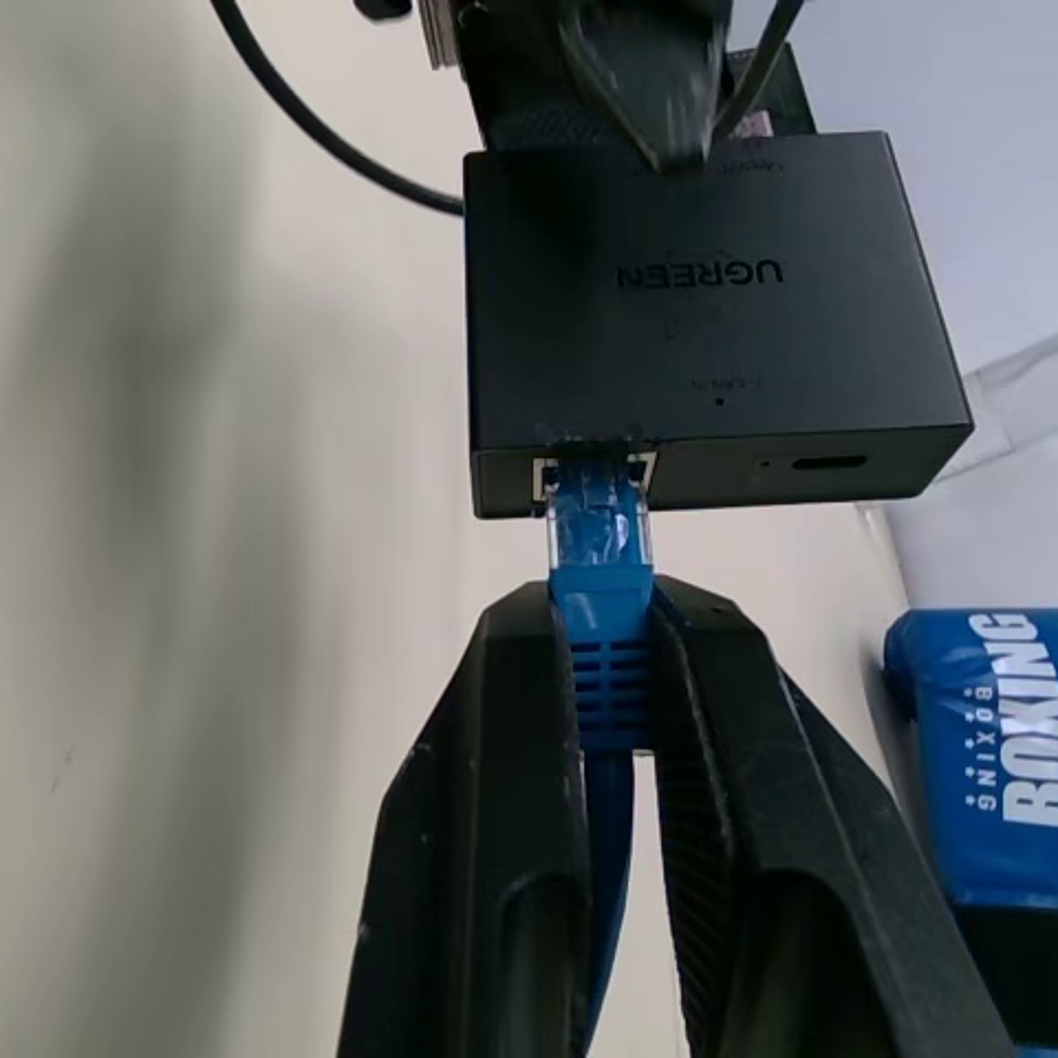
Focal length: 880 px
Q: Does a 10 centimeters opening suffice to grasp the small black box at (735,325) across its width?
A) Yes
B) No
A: A
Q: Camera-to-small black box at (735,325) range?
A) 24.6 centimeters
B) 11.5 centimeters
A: B
